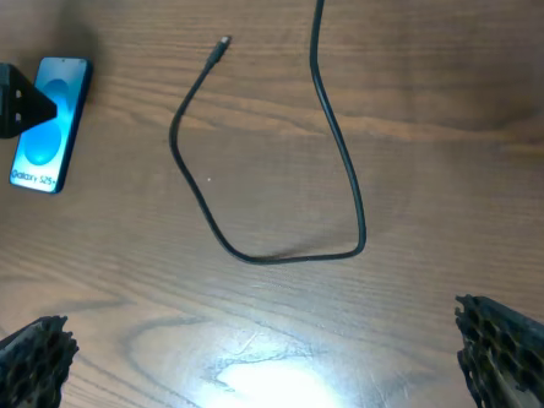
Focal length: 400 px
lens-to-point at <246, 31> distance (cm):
39.0
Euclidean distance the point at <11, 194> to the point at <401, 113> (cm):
42.9
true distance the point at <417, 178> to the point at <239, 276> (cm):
17.4
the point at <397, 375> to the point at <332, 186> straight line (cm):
15.8
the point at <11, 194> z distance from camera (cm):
44.4
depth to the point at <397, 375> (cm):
31.6
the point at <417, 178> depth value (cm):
33.1
